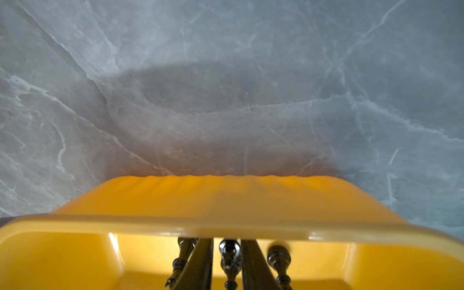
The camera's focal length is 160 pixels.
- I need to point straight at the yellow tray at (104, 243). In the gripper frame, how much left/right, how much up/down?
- 10.9 centimetres left and 5.7 centimetres down
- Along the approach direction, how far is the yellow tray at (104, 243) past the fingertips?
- around 3.2 centimetres
